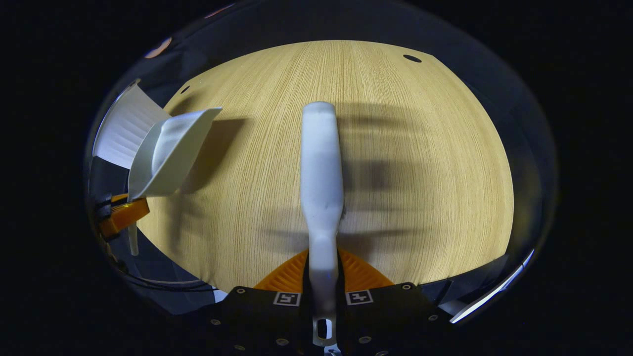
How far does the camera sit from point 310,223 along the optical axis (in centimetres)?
11.2

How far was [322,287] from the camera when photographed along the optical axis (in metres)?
0.088

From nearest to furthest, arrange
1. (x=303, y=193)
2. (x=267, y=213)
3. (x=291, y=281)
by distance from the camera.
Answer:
(x=291, y=281)
(x=303, y=193)
(x=267, y=213)

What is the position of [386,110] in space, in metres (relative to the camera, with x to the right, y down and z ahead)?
(0.090, -0.105, 0.172)

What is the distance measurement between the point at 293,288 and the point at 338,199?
3.07 inches

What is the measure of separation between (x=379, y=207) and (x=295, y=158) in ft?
0.358

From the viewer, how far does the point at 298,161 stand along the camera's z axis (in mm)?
178

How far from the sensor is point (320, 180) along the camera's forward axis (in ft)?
0.389

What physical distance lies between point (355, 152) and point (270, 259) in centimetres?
16.8

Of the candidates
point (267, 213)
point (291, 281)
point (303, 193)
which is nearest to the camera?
point (291, 281)

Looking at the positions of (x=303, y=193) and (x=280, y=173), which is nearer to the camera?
(x=303, y=193)

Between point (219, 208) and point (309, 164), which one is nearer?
point (309, 164)

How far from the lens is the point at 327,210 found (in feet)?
0.370

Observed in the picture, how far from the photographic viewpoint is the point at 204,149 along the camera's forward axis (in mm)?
207

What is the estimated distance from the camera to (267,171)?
7.06 inches

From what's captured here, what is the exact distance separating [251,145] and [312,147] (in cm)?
10.8

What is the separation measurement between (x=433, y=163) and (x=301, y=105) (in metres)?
0.190

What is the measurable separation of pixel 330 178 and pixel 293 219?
0.242 feet

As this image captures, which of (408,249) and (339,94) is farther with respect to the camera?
(339,94)

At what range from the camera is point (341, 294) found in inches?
2.73

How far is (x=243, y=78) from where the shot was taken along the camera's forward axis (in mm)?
240

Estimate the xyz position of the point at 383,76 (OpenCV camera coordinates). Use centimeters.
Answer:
(10.9, -19.7, 18.8)

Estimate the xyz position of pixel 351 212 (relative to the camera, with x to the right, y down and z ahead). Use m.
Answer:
(0.034, 0.035, 0.154)
